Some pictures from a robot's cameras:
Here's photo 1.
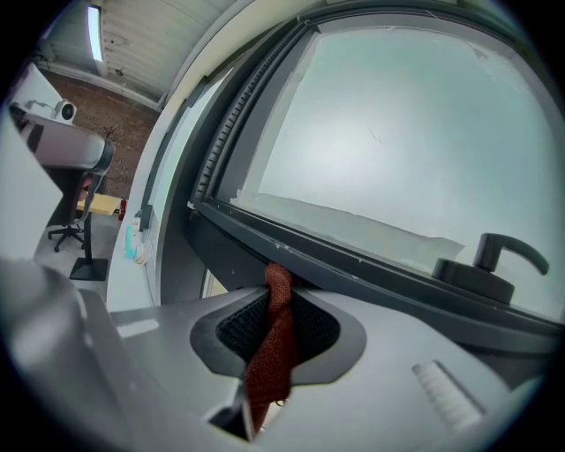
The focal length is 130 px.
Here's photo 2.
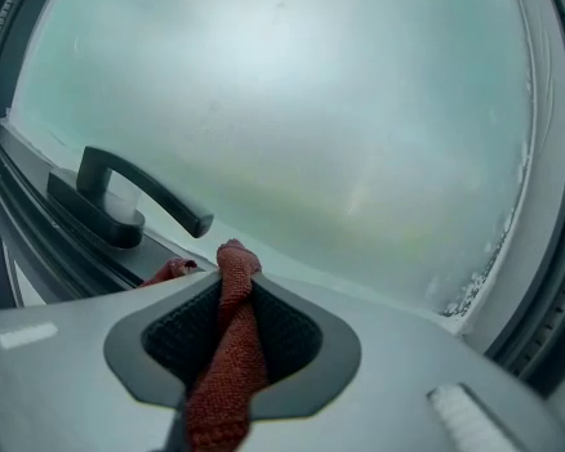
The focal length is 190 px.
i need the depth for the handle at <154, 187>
The camera is 92 millimetres from the handle at <154, 187>.
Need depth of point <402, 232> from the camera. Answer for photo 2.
It's 147 millimetres away.
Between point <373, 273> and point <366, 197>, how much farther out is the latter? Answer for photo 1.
65 millimetres more distance.
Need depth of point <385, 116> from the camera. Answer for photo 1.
Roughly 138 millimetres from the viewpoint.
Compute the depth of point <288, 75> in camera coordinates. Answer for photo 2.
Its depth is about 112 millimetres.
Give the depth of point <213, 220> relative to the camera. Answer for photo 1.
Close to 164 millimetres.
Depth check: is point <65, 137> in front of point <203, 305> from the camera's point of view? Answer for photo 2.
No.
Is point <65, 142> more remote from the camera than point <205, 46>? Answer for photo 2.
Yes.
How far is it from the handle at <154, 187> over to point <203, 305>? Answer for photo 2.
About 68 millimetres apart.
